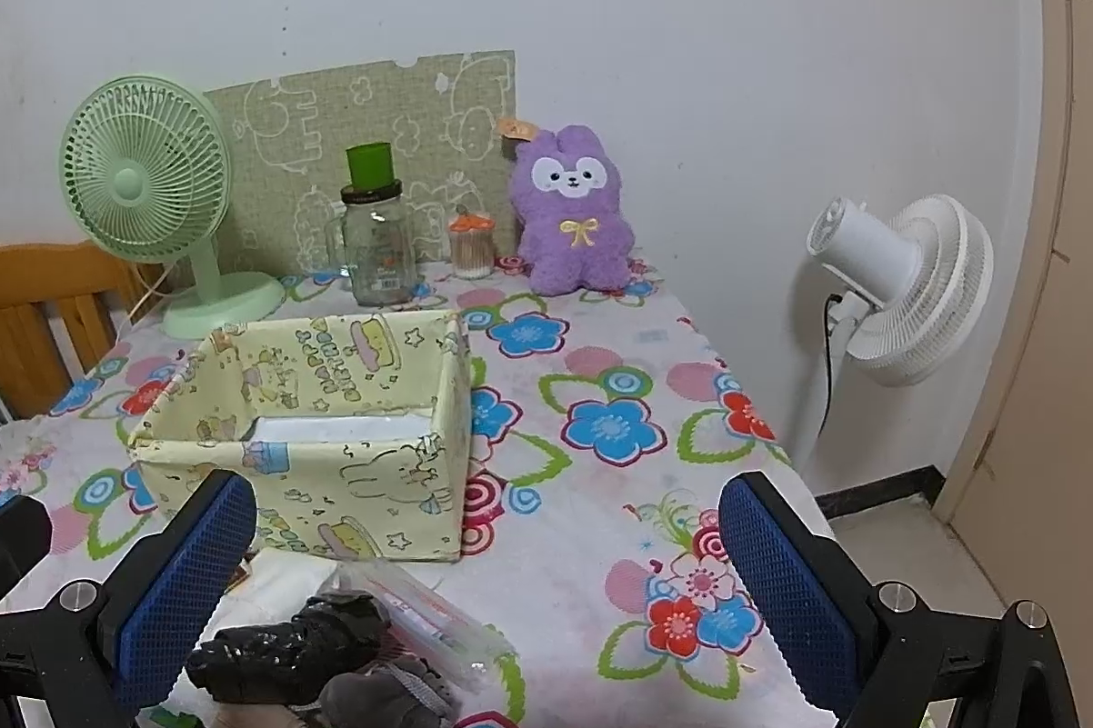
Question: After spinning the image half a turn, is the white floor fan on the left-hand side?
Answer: yes

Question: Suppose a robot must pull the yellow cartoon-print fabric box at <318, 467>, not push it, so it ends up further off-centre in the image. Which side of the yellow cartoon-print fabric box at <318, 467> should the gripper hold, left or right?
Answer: left

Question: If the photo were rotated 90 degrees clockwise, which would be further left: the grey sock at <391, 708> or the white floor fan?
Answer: the grey sock

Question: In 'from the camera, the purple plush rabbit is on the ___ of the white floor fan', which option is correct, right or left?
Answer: left

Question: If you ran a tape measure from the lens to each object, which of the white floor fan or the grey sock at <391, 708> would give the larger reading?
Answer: the white floor fan

